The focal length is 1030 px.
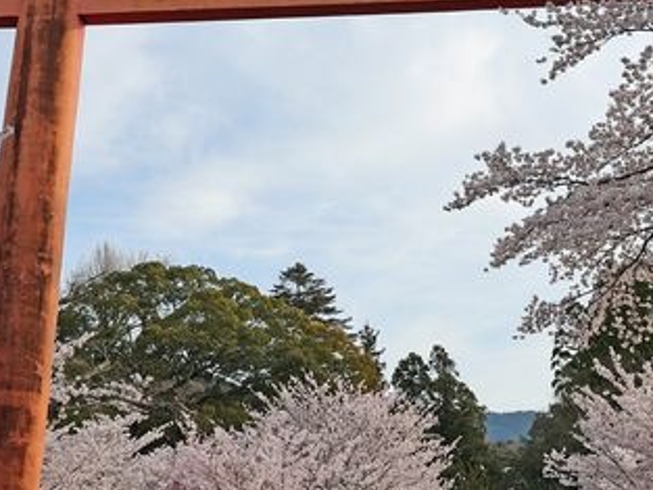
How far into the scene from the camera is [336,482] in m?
23.8

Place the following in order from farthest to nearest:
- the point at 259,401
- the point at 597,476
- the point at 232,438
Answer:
the point at 259,401 > the point at 232,438 > the point at 597,476

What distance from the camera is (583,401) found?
62.4 ft

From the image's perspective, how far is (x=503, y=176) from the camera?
793 centimetres

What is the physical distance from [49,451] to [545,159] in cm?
809

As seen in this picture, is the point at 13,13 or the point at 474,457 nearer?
the point at 13,13

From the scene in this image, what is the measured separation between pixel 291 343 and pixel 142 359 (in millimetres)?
4576

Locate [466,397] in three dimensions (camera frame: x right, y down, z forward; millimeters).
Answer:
(6416, 6873, 47461)

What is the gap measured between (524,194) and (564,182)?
371mm

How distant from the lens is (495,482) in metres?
52.8

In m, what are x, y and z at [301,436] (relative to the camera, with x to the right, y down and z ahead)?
(-0.49, 4.04, 22.62)

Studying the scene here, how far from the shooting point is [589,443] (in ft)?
59.9

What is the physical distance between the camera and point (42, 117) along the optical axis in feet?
28.2

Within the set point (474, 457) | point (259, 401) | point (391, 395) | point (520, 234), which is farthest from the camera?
point (474, 457)

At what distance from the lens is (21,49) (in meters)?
8.77

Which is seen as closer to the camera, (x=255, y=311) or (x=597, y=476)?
(x=597, y=476)

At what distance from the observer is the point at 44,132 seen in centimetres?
859

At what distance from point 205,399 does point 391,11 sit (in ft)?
79.3

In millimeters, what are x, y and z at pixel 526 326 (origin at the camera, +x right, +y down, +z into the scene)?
(1699, 683, 8708)

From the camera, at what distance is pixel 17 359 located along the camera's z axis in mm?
8148

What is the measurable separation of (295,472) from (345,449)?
404cm

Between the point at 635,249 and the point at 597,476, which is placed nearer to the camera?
the point at 635,249

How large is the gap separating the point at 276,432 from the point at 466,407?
76.4 ft
